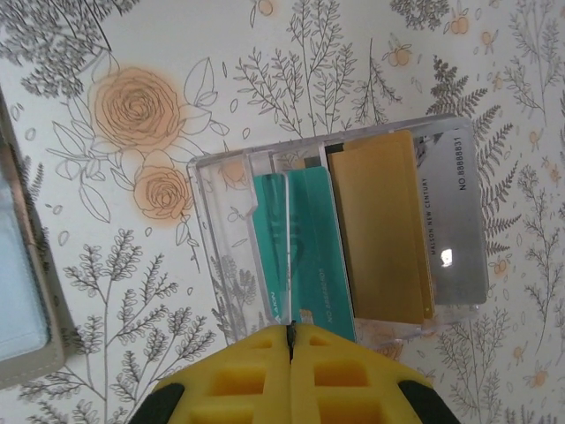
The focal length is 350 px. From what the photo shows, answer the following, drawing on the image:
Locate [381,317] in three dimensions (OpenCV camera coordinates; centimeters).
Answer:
(4.8, 5.2, 16.9)

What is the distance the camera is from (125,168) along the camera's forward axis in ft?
0.543

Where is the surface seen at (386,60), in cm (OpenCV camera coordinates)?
(6.4, -9.6, 21.7)

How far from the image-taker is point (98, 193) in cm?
16.2

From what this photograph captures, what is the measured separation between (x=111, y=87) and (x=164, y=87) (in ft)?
0.079

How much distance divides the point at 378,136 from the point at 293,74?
0.071 metres

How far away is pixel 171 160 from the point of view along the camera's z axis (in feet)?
0.568

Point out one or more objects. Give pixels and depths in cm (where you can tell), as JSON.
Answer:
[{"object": "clear box", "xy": [207, 203]}, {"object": "credit cards", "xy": [380, 226], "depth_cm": 16.1}]

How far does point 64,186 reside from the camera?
156mm

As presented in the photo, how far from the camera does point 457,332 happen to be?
0.257 meters

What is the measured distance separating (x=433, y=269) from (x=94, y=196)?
168 mm

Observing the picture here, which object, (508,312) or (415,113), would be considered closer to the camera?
(415,113)

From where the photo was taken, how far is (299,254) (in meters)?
0.166

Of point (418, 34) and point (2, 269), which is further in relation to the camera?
point (418, 34)

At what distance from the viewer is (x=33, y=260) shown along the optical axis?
15.2 cm

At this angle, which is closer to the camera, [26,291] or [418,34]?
[26,291]

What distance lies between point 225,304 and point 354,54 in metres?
0.165

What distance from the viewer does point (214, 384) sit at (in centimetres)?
6.7
